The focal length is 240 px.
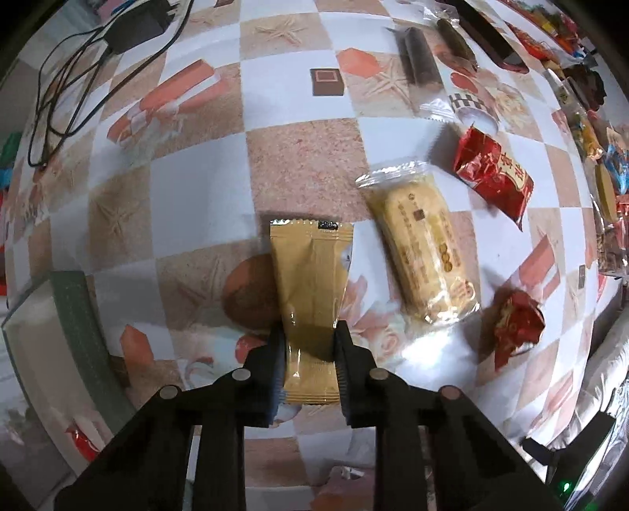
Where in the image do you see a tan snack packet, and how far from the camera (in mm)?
(310,275), 107 mm

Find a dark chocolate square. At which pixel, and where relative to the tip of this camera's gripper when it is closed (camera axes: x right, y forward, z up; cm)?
[326,81], offset (1.1, -1.4, 15.0)

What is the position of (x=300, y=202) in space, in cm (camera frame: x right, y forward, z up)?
(-0.4, 12.2, 3.4)

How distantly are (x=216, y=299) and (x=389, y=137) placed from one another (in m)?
0.135

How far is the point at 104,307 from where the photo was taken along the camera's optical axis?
0.122 metres

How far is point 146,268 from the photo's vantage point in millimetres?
123

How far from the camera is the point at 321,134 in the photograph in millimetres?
119

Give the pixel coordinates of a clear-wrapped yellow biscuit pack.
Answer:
(423, 247)

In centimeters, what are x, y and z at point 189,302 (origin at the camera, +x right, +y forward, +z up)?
(-6.8, 12.5, -2.0)

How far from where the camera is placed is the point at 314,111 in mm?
118

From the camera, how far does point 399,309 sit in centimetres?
12.8

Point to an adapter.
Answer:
[130,23]

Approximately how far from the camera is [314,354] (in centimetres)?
10.9

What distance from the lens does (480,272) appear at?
0.129 m

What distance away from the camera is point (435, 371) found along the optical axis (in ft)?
0.434

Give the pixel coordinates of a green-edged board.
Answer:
[74, 334]

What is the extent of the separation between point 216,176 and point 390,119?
107 mm

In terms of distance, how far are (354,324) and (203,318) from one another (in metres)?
0.084

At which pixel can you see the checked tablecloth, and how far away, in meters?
(196, 188), 0.119 meters

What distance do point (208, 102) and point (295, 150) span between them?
0.226 ft
